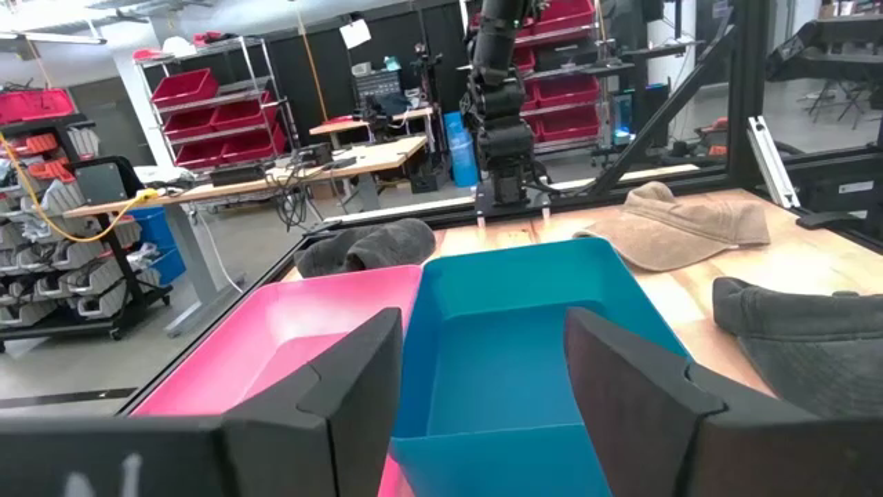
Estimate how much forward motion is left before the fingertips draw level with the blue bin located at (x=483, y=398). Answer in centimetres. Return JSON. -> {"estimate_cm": 21}
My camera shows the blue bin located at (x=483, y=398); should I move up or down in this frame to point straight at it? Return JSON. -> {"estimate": "down"}
